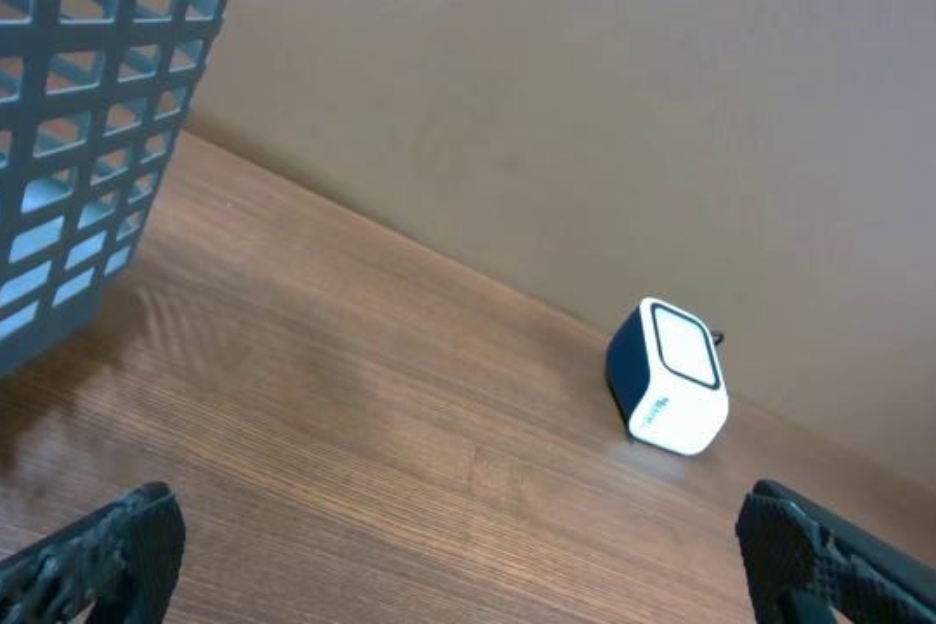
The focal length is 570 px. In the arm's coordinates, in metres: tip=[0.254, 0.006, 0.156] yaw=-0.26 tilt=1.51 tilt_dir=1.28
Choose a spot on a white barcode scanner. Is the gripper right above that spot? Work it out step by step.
White barcode scanner: pixel (664, 378)
Spot straight below the gripper: below the picture
Offset right in the picture ≈ 0.248 m
Offset up in the picture ≈ 0.323 m
Picture right, in the arm's axes = (cos(yaw), sin(yaw)) = (cos(-0.26), sin(-0.26)) = (0.966, -0.257)
Picture up, in the arm's axes = (-sin(yaw), cos(yaw)) = (0.257, 0.966)
Move = offset right · picture right + offset up · picture up = 0.248 · (0.966, -0.257) + 0.323 · (0.257, 0.966) = (0.323, 0.248) m
Goal = tip + move = (0.254, 0.006) + (0.323, 0.248) = (0.577, 0.254) m
Length of the move = √(0.323² + 0.248²) = 0.407 m
Lined up (within 0.02 m)? 0.407 ≥ 0.02, so no
